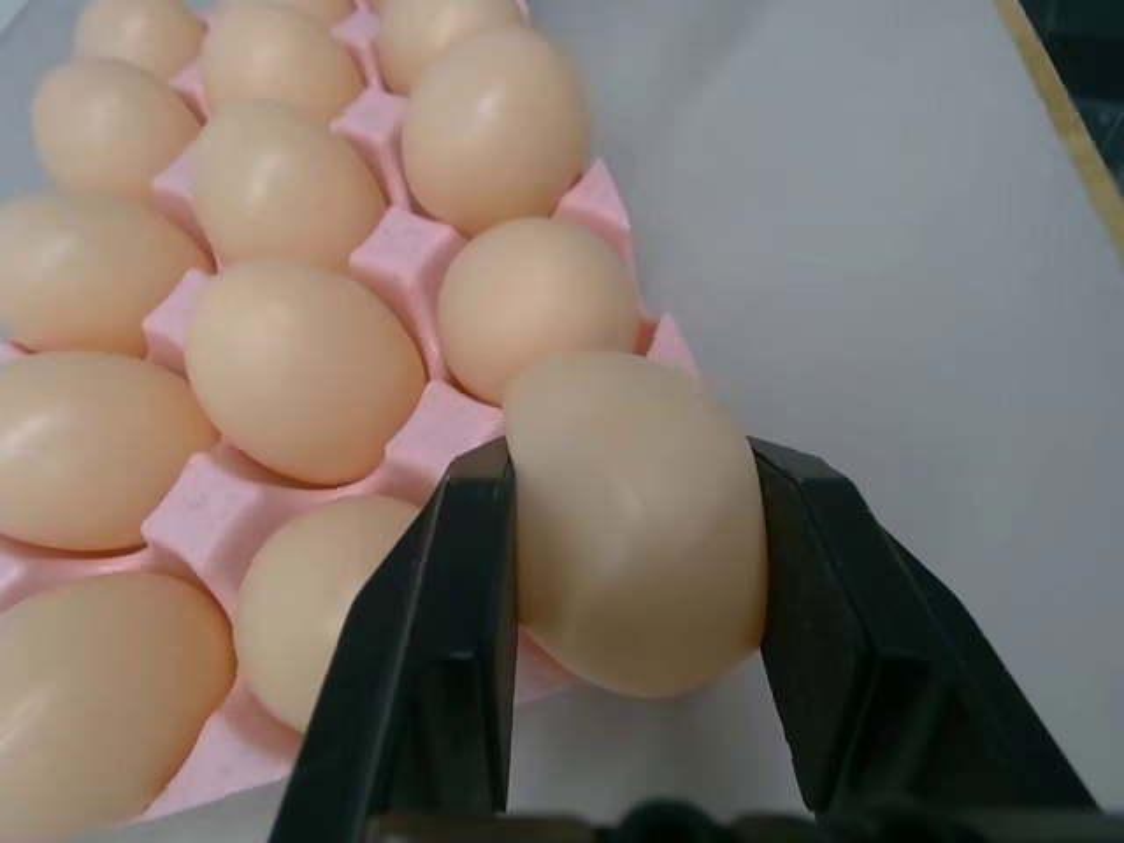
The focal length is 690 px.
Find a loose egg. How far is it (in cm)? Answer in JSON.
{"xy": [633, 517], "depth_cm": 8.0}
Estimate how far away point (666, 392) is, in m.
0.092
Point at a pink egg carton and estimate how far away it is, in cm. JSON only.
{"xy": [441, 424], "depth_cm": 11.7}
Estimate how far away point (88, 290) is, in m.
0.139
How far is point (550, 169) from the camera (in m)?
0.137
